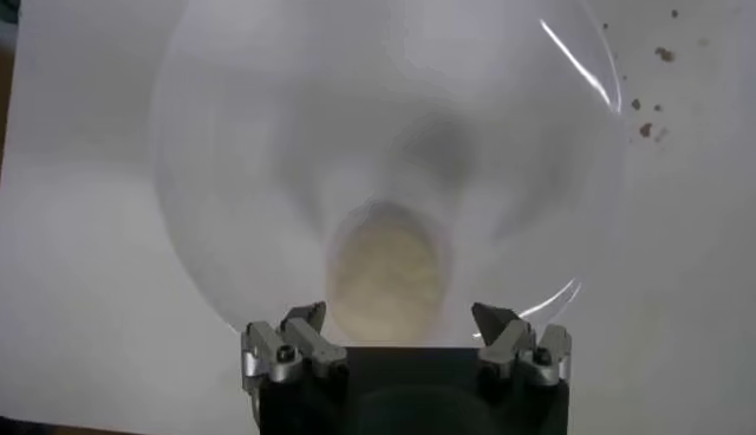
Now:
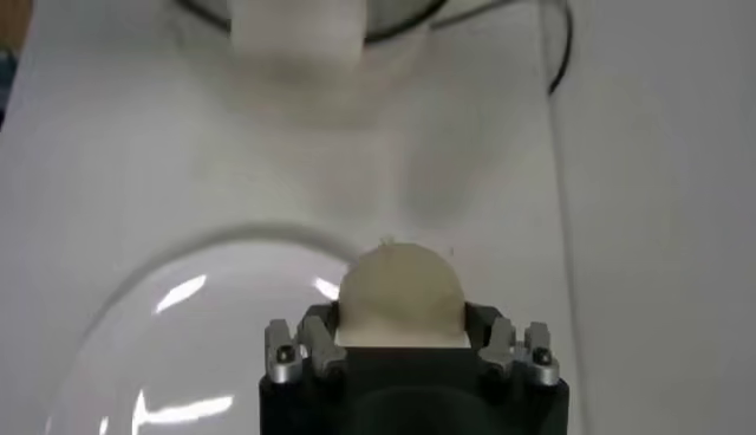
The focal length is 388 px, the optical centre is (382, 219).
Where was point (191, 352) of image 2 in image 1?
[315, 74]
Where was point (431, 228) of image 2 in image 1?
out of view
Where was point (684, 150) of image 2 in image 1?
out of view
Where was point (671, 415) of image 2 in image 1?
out of view
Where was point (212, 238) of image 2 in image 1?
out of view
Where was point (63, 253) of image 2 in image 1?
out of view
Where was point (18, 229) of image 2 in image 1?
out of view
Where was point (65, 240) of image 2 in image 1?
out of view
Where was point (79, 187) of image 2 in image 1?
out of view
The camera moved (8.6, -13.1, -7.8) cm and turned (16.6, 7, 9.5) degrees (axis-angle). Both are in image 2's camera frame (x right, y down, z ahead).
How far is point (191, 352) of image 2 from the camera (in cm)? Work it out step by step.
Match in image 1: (315, 74)
Lens distortion: small
Without the rotation = (315, 74) rotated by (-16.6, -7, -9.5) degrees = (257, 206)
Parallax in y = 206 - 352 = -146 px
Pixels from centre = 206 - 219 = -13 px
Depth = (focal length * move down - pixels from centre * move ahead) / parallax = (388 * (-13.1) - (-13) * (-7.8)) / (-146) = (-5082.8 - 101.4) / (-146) = -5184.2 / (-146) = 35.5 cm
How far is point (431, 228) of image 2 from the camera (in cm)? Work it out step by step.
Match in image 1: out of view, so can't triangulate
Depth by eye: about 42.4 cm
